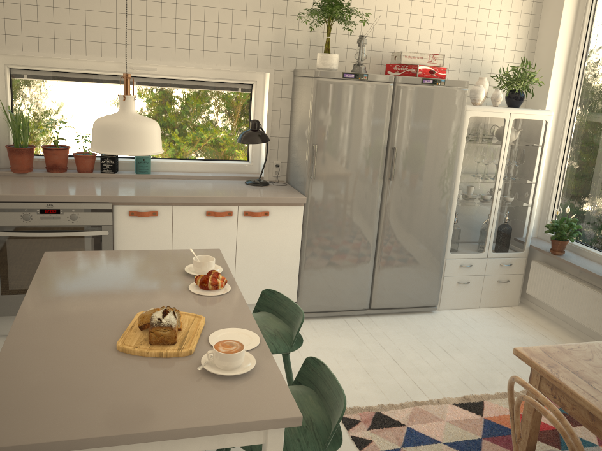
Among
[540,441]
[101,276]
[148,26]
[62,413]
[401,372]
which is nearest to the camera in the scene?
[62,413]

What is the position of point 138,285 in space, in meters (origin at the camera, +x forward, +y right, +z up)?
(2.24, -0.64, -0.24)

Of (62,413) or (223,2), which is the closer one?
(62,413)

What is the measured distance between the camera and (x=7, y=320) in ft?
11.5

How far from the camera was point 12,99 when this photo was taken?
380 centimetres

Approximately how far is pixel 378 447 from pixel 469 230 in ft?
7.00

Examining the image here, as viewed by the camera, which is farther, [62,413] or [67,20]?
[67,20]

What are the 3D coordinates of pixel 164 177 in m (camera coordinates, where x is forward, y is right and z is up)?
(4.04, -0.98, 0.35)

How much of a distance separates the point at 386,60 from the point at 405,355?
7.16 feet

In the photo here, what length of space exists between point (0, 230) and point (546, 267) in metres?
3.82

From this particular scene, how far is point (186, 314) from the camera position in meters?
1.96

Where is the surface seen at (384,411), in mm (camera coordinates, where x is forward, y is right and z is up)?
(3047, 445, -994)

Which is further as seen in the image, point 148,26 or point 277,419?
point 148,26

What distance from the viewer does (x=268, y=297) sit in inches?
103

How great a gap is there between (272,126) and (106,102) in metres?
1.19

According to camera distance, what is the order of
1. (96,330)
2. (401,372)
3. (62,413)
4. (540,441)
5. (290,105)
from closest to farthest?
(62,413) → (96,330) → (540,441) → (401,372) → (290,105)

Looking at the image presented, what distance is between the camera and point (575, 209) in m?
4.47

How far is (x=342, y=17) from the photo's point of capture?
3722 mm

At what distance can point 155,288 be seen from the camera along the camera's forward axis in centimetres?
221

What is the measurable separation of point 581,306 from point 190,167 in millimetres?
3002

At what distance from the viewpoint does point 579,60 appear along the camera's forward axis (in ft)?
14.4

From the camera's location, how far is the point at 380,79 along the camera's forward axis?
3787mm

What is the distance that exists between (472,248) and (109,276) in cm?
299
